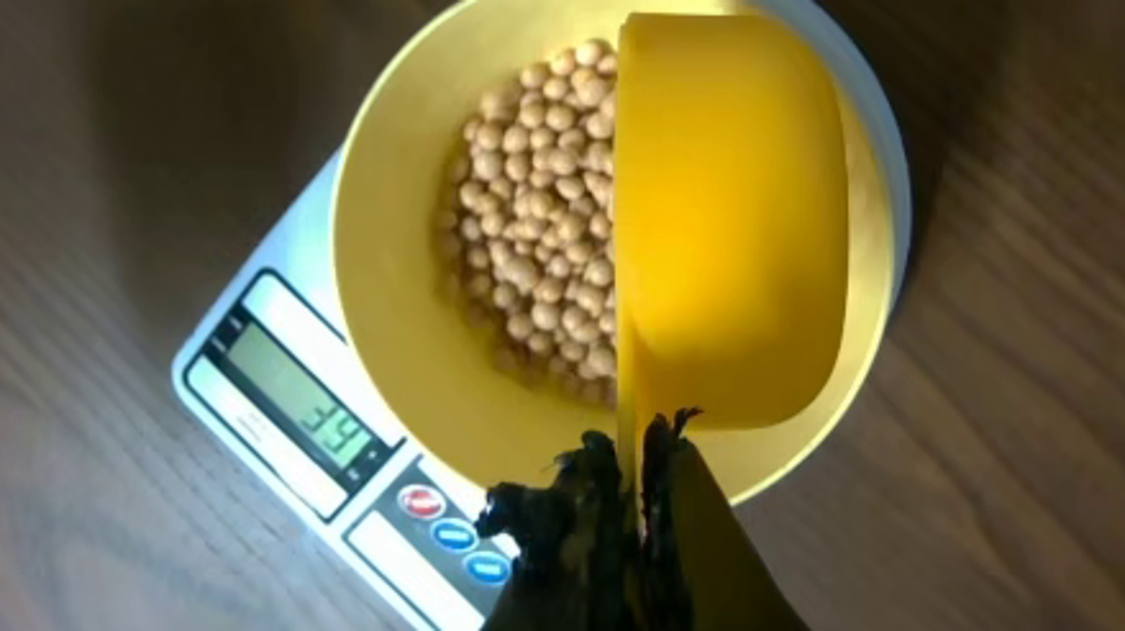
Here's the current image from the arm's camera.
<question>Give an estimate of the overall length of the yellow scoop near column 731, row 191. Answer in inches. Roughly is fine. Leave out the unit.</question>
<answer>2</answer>
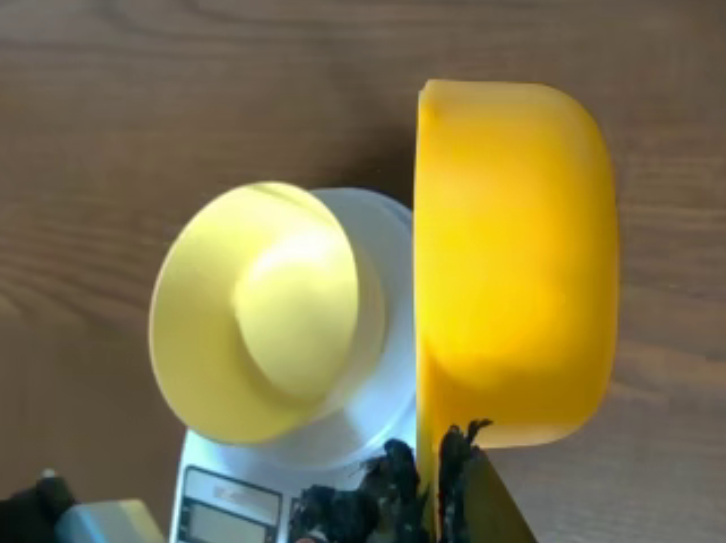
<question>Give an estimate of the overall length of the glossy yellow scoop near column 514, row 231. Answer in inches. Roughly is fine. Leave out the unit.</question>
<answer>2</answer>
